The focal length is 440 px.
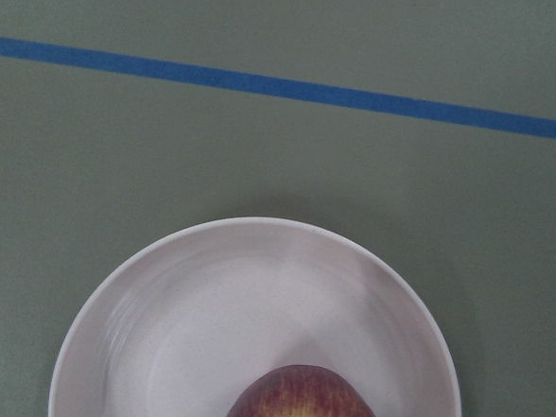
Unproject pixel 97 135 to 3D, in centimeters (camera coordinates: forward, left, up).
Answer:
(24.0, 9.7, 3.9)

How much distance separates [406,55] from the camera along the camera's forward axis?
236 mm

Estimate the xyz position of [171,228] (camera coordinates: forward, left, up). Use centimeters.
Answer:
(23.9, 5.8, -1.1)

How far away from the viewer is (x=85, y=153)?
24.0cm

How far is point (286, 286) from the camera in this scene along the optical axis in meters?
0.23

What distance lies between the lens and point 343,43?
237 mm

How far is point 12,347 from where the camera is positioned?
24.2cm

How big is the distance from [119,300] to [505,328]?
20.5cm

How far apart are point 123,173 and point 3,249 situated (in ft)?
0.26

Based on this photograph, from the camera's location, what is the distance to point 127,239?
0.787 feet

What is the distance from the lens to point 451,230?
9.28 inches

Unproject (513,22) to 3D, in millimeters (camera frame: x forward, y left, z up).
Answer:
(235, -127, 101)

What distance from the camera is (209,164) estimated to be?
0.24m

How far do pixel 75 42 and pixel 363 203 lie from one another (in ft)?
0.58

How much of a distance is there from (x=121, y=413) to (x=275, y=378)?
0.308 feet

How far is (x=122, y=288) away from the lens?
22.0 cm

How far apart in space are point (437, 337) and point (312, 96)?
0.452ft

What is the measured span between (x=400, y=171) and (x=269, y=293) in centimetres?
9.6
